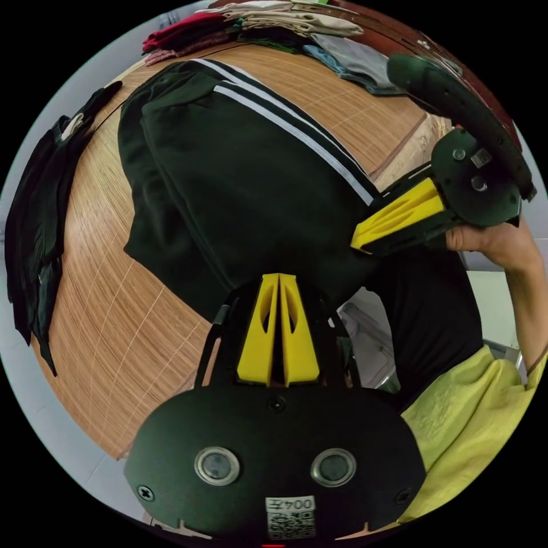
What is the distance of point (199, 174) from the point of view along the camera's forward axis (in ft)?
0.57

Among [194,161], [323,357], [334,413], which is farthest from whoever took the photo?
[194,161]

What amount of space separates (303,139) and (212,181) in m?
0.14

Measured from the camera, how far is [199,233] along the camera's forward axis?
186 mm

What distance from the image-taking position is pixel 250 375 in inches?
2.37

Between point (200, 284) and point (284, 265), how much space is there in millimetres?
108

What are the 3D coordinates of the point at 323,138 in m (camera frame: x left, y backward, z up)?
(-0.068, -0.171, 0.201)

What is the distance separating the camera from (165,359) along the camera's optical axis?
21.9 cm

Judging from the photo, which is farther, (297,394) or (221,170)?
(221,170)

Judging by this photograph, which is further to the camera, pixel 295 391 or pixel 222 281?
pixel 222 281

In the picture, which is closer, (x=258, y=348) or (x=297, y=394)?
(x=297, y=394)

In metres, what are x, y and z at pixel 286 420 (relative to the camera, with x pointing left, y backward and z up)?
(-0.003, -0.041, -0.046)

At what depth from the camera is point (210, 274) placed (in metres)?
0.19

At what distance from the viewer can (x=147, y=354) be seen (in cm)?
21.7

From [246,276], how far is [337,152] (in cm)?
21.1

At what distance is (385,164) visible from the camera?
0.740 feet

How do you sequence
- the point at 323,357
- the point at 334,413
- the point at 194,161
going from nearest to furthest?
the point at 334,413 < the point at 323,357 < the point at 194,161

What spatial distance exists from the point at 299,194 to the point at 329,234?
2.45 inches

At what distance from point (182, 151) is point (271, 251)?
206 millimetres

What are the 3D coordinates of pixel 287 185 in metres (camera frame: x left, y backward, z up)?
(-0.015, -0.184, 0.119)

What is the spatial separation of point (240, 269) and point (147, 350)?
233 millimetres

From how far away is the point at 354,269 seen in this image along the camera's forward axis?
0.20 metres

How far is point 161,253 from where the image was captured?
175 mm
